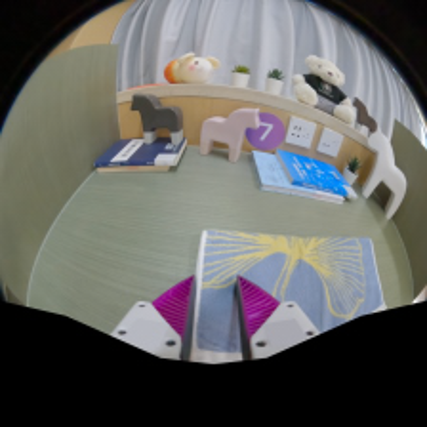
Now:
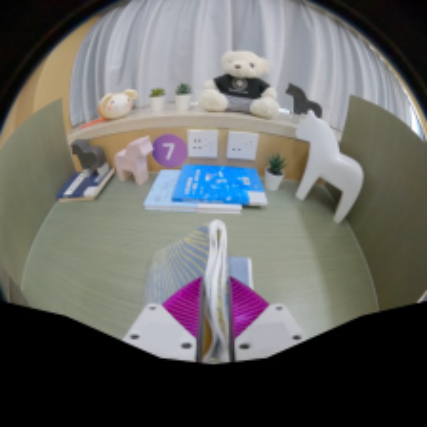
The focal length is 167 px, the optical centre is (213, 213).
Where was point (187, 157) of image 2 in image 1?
[283, 142]
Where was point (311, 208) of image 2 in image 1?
[372, 205]
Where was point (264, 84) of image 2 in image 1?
[342, 94]
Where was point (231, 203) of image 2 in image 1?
[337, 193]
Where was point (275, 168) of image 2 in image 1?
[353, 168]
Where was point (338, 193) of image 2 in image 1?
[387, 195]
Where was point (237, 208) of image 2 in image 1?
[340, 199]
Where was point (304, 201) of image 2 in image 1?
[367, 198]
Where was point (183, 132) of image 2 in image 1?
[286, 116]
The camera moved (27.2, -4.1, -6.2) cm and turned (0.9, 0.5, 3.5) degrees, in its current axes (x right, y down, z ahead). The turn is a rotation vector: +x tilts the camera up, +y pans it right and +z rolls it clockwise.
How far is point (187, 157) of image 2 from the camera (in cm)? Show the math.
Match in image 1: (283, 142)
Lens distortion: too large to triangulate
Depth ≈ 50.2 cm
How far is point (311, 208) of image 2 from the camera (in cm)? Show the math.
Match in image 1: (372, 205)
Lens distortion: too large to triangulate
Depth ≈ 43.9 cm
